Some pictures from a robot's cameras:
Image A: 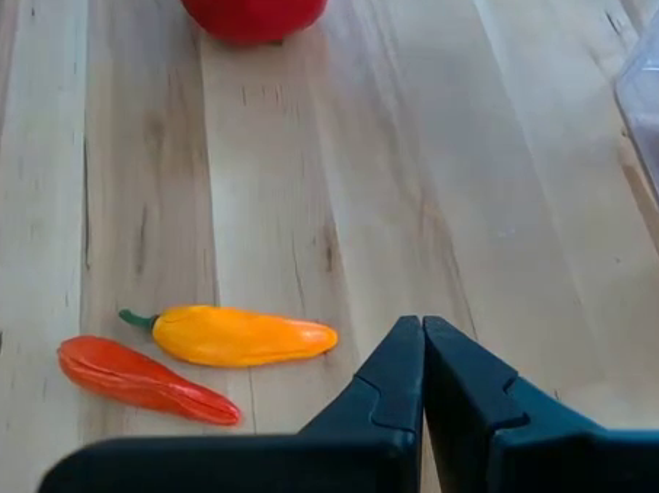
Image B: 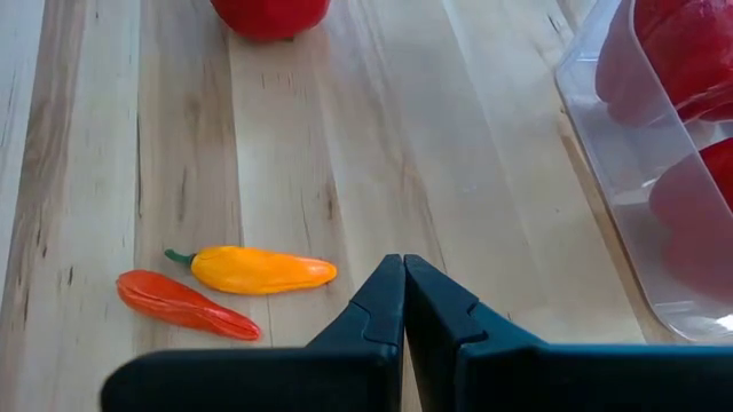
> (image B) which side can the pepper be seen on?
left
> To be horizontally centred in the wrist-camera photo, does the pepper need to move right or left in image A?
right
